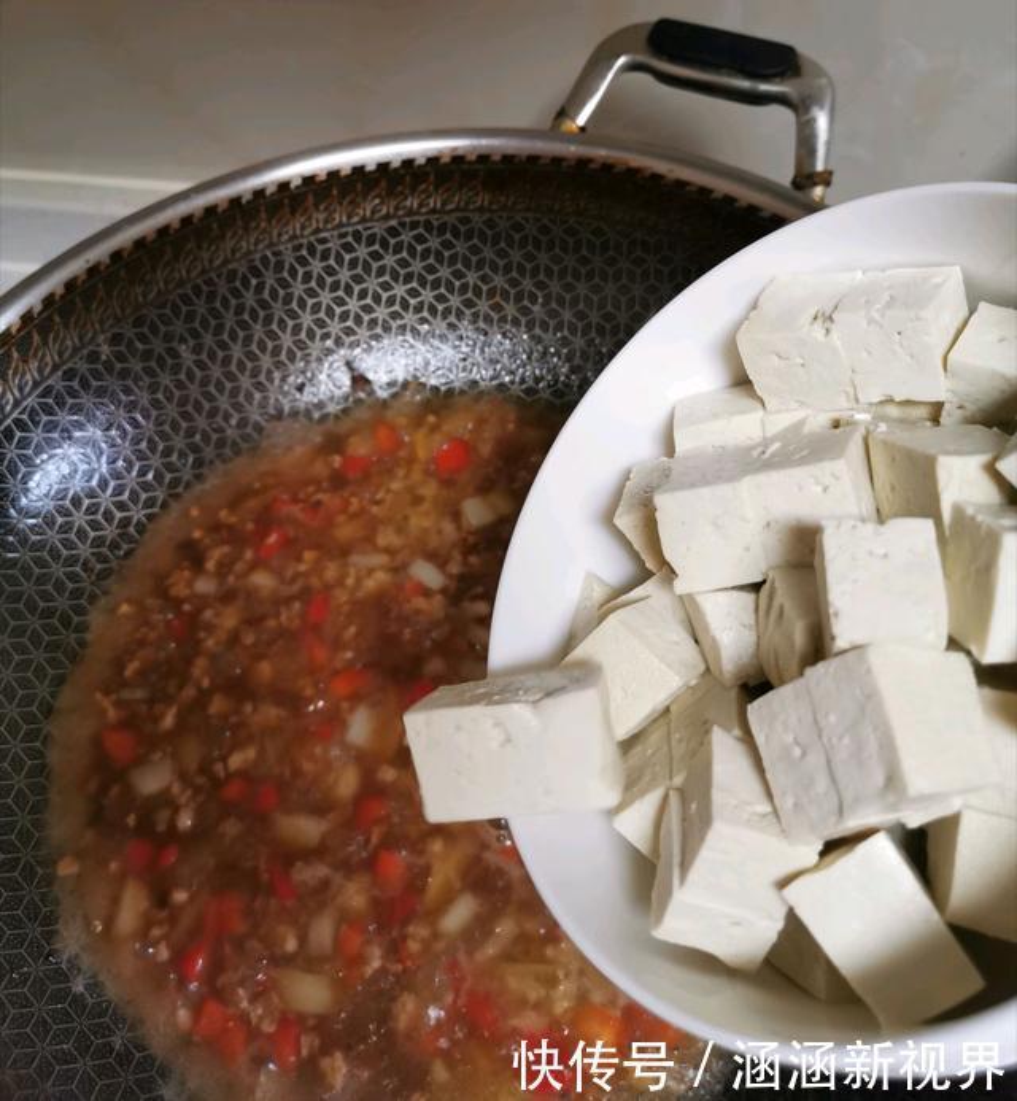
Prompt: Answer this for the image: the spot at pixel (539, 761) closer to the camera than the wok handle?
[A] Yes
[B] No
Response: [A]

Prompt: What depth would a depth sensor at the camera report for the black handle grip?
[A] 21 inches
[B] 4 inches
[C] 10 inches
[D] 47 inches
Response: [A]

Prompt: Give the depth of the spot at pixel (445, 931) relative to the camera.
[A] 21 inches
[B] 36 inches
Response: [A]

